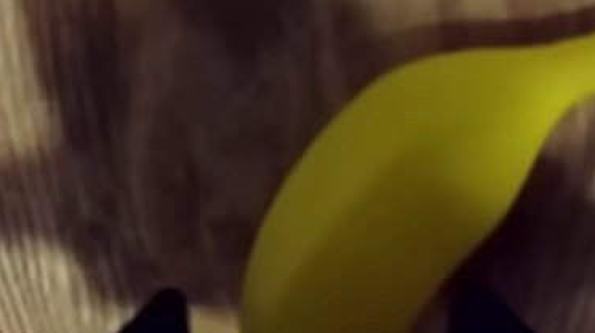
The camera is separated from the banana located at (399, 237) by 3.7in.
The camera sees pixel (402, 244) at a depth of 3.8in.
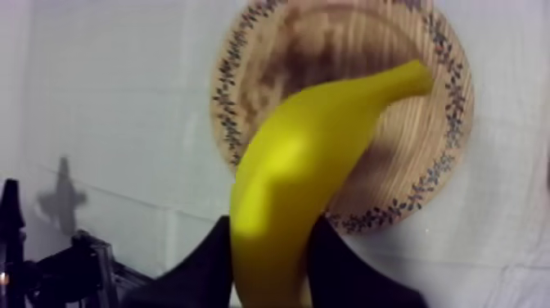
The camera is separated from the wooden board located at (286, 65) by 14.2in.
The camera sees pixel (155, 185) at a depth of 17.3in.
